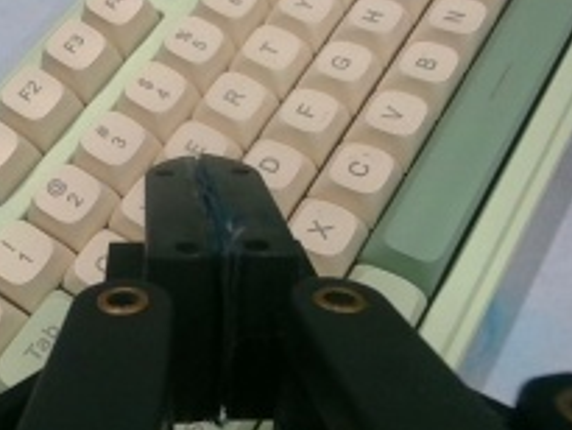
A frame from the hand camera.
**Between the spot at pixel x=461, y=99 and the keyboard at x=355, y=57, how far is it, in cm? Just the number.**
2.9

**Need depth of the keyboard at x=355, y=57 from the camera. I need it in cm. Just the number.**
16.9

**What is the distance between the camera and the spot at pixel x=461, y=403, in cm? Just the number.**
6.4

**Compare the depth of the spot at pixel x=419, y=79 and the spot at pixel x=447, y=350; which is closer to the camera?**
spot at pixel x=447, y=350

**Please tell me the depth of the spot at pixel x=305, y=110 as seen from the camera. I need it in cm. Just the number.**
16.0

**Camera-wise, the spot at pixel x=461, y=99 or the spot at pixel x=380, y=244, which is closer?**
spot at pixel x=380, y=244

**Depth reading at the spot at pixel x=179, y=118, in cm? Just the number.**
15.9

